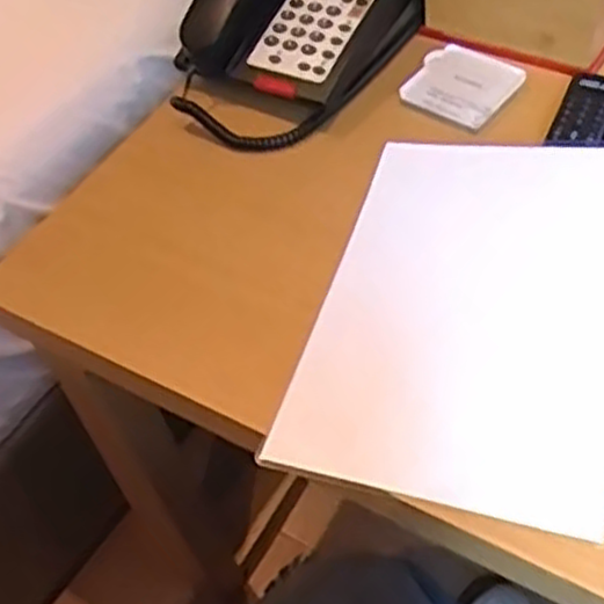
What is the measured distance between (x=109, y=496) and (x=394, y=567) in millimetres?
601

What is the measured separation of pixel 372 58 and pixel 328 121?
0.08 m

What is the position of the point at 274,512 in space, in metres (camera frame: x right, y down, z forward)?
(-0.034, 0.263, 1.080)

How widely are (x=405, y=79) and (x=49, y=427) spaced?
0.52m

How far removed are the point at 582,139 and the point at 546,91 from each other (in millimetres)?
78

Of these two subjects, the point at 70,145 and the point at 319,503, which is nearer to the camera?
the point at 70,145

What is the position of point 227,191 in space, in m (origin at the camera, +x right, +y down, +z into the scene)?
(-0.061, -0.092, 0.713)

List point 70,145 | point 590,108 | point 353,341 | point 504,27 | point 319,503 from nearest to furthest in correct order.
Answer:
point 353,341
point 590,108
point 504,27
point 70,145
point 319,503

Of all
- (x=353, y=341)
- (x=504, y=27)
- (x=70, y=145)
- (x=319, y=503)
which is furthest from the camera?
(x=319, y=503)

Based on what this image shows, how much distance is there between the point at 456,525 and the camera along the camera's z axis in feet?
1.71

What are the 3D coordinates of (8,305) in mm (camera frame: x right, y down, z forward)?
(-230, 3, 683)

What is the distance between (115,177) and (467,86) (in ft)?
1.02

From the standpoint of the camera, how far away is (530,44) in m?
0.75

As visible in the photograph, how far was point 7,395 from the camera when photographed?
0.85 m

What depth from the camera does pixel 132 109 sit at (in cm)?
86.4

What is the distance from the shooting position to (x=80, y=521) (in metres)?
1.04

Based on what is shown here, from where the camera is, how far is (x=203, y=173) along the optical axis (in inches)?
28.50

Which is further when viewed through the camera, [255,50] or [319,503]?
[319,503]

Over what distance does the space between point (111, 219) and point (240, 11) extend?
0.752 feet

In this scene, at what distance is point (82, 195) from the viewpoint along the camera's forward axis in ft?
2.38

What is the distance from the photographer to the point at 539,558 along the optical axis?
1.636ft

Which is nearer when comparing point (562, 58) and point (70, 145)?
point (562, 58)

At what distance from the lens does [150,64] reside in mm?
860
